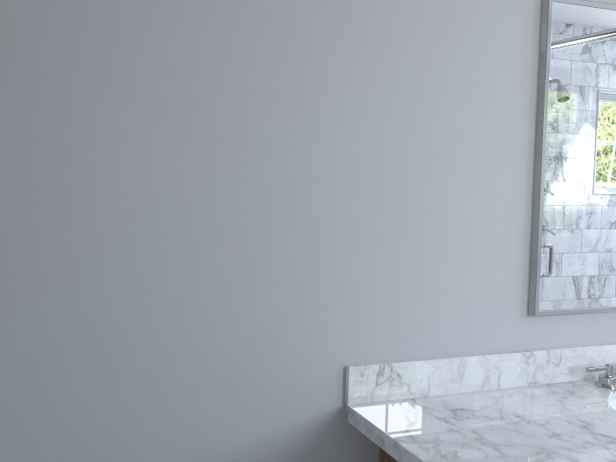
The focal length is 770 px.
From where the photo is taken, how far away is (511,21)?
2.26 meters

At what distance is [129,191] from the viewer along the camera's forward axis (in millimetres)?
1924

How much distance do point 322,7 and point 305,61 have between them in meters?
0.15

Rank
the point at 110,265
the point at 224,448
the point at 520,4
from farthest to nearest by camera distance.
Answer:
the point at 520,4
the point at 224,448
the point at 110,265

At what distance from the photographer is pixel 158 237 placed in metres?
1.96

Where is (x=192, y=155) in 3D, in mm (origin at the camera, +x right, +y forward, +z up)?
(-290, 1969, 190)

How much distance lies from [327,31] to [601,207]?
1.05 m

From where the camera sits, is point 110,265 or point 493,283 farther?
point 493,283

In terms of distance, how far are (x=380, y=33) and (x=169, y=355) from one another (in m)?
1.03

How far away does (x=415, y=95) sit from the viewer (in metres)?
2.17

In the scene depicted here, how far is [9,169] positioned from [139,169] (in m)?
0.29

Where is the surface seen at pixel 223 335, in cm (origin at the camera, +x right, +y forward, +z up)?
(-22, 204, -27)

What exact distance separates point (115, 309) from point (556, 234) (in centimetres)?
132

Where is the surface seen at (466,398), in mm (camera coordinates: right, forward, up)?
(466, 2236, -490)

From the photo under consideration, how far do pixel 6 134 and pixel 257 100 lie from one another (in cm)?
60

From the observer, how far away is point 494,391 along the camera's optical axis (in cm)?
231

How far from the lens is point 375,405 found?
2154 mm

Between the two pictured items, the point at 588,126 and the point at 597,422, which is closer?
the point at 597,422

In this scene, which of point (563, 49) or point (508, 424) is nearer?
point (508, 424)

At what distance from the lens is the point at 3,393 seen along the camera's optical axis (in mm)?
1865

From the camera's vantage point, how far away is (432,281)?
2239mm

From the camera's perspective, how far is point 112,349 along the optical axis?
1.94 m

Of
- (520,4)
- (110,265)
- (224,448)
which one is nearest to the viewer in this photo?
(110,265)
